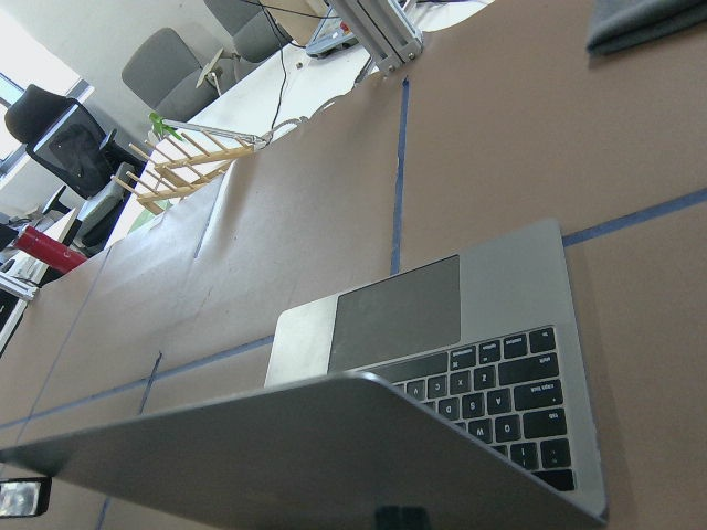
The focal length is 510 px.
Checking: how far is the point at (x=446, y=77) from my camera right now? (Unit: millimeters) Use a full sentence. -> The estimated depth of the point at (x=446, y=77) from the camera is 612mm.
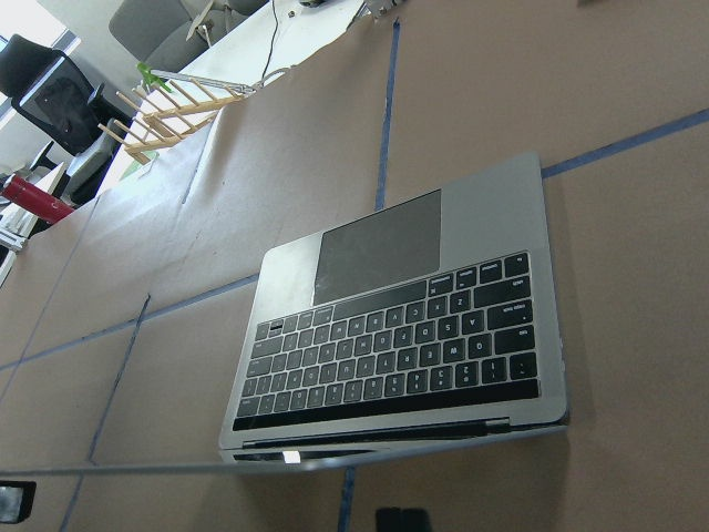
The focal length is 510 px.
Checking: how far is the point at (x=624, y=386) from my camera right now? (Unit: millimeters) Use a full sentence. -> The estimated depth of the point at (x=624, y=386) from the camera is 281mm.
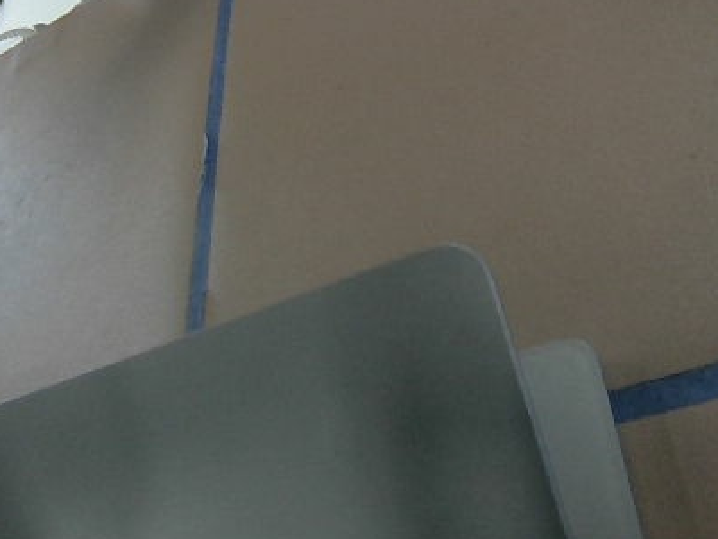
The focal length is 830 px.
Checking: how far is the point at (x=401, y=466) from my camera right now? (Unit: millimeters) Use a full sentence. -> The estimated depth of the point at (x=401, y=466) from the camera is 173mm.
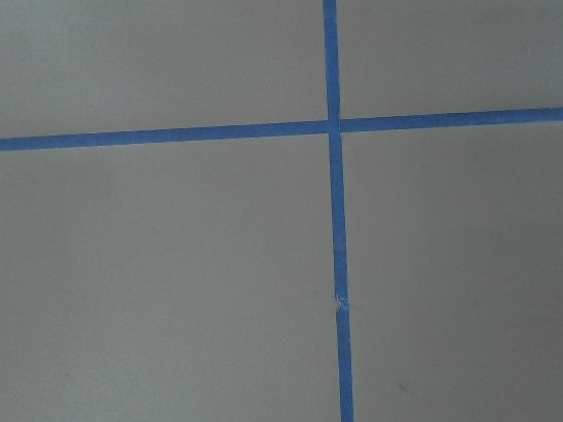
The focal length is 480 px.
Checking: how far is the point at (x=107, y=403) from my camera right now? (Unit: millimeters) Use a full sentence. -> The estimated depth of the point at (x=107, y=403) from the camera is 373mm.
